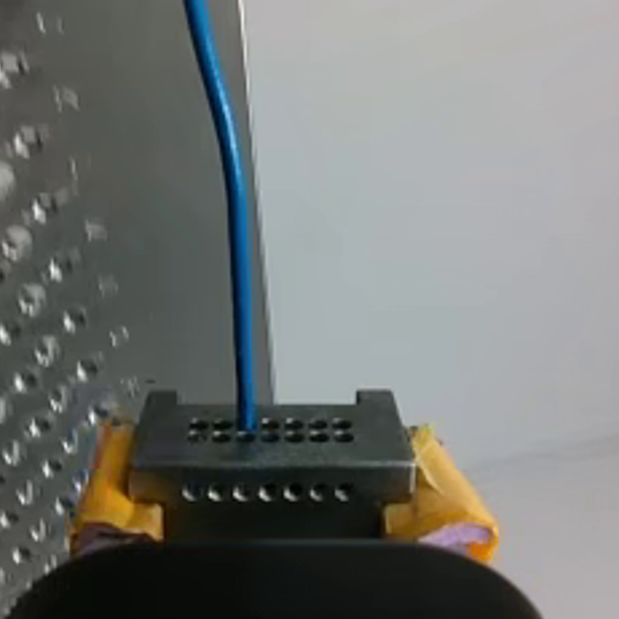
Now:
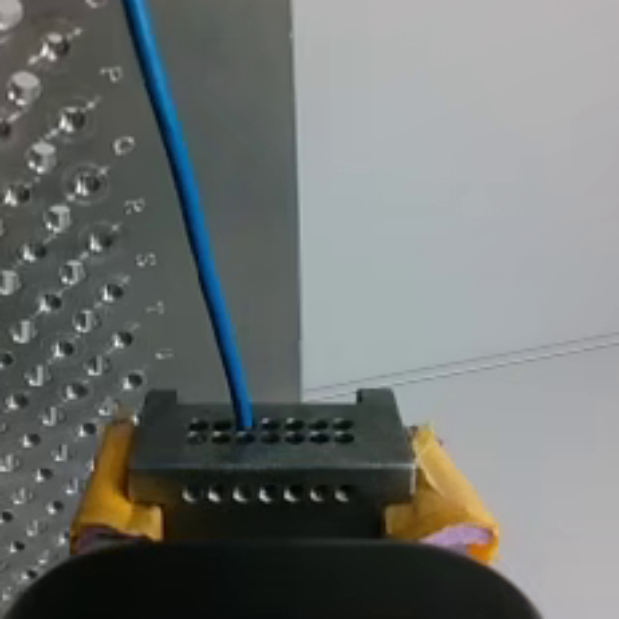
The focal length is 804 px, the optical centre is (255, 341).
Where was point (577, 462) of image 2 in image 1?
[566, 573]
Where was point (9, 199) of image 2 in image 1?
[46, 475]
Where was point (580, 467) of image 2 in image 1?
[569, 578]
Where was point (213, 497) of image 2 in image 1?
moved
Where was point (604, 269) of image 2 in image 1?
[580, 382]
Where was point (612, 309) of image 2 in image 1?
[591, 418]
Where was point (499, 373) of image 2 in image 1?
[487, 483]
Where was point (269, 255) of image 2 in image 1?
hidden
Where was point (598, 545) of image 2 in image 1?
out of view
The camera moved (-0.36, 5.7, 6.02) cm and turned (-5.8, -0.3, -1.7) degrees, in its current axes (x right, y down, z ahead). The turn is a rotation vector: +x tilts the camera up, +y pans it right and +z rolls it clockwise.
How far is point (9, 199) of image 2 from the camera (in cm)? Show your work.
In image 1: (46, 475)
Lens distortion: small
Without the rotation = (46, 475) rotated by (5.8, 0.3, 1.7) degrees = (50, 386)
Shift in y = 386 - 199 = 187 px
Pixels from centre = 386 - 341 = 45 px
Depth = (focal length × move down - pixels from centre × move ahead) / shift = (804 × 5.7 - 45 × 6.02) / 187 = (4582.8 - 270.9) / 187 = 4311.9 / 187 = 23.1 cm
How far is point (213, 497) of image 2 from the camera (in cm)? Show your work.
In image 1: it moved, so can't triangulate
Depth by eye ≈ 11.8 cm
